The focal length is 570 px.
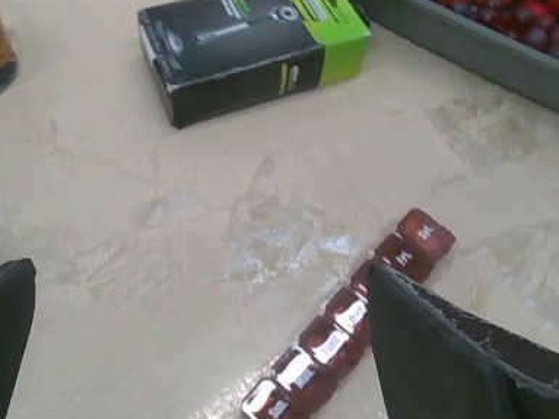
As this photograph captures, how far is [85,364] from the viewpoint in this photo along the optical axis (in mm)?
389

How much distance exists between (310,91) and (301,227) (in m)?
0.138

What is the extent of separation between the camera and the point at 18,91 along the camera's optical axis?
1.624 feet

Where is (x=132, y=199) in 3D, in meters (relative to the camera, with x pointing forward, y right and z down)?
(0.452, -0.119, -0.008)

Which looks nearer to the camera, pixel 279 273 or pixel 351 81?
pixel 279 273

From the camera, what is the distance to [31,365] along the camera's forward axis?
38.4 cm

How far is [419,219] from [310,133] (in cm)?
12.3

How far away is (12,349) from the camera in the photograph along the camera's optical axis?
124 millimetres

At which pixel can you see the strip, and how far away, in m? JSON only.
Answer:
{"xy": [345, 332], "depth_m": 0.391}

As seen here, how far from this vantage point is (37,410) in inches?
14.61

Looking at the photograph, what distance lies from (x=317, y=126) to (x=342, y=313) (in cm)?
17.8

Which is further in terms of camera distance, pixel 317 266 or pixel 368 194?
pixel 368 194

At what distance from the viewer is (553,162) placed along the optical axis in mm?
502

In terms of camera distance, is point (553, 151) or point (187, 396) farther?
point (553, 151)

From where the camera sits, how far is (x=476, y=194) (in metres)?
0.481

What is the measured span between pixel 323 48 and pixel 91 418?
1.097 feet

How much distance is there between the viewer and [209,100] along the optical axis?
47.1 centimetres

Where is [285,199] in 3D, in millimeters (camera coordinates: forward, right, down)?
(464, 4, -9)
